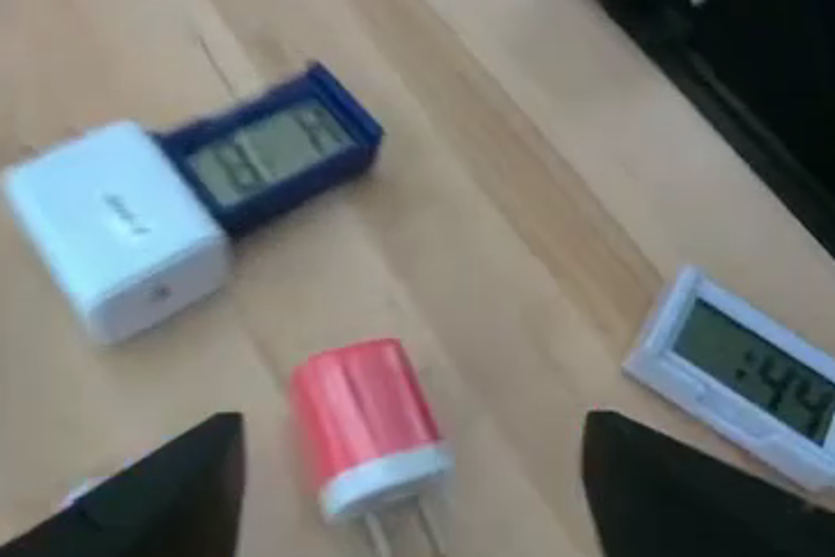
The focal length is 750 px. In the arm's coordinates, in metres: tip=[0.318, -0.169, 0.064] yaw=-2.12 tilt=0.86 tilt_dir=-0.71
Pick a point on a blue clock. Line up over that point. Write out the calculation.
Blue clock: at (261, 155)
Spot straight below the gripper: (353, 523)
Gap right in the image ≈ -0.025 m
Gap up in the image ≈ 0.104 m
Image right, in the arm's axes = (cos(yaw), sin(yaw)) = (cos(-2.12), sin(-2.12)) = (-0.522, -0.853)
Image up, in the arm's axes = (-sin(yaw), cos(yaw)) = (0.853, -0.522)
Move = gap right × image right + gap up × image up = -0.025 × (-0.522, -0.853) + 0.104 × (0.853, -0.522) = (0.102, -0.033) m
New position = tip + move = (0.318, -0.169) + (0.102, -0.033) = (0.420, -0.202) m
Distance to move = √(0.102² + (-0.033)²) = 0.107 m
Lined up to begin with (within 0.02 m)? 0.107 ≥ 0.02, so no
